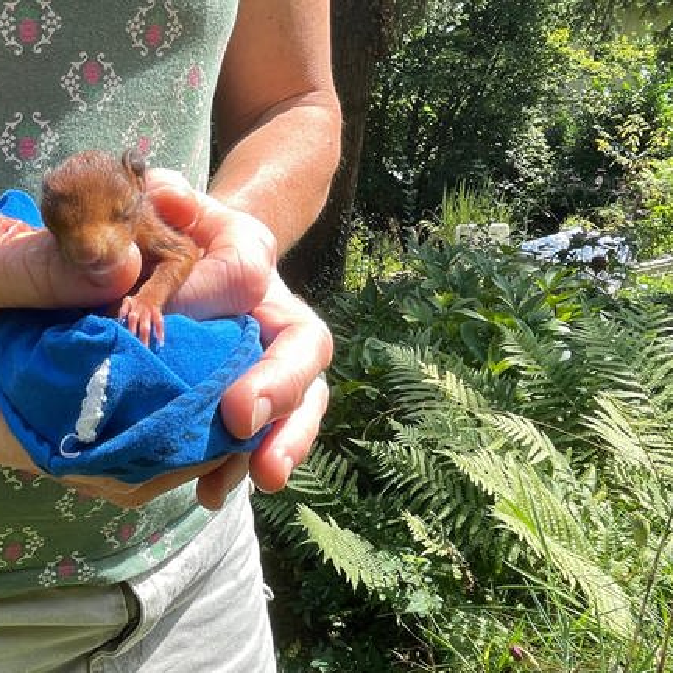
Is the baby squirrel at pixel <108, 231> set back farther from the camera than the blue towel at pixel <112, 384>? yes
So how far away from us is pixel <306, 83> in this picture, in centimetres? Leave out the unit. 78.9
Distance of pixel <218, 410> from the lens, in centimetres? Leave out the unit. 56.7
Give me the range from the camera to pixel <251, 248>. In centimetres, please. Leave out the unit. 60.6
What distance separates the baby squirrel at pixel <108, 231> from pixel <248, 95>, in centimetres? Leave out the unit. 19.7
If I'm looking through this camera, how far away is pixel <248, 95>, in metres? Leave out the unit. 0.797
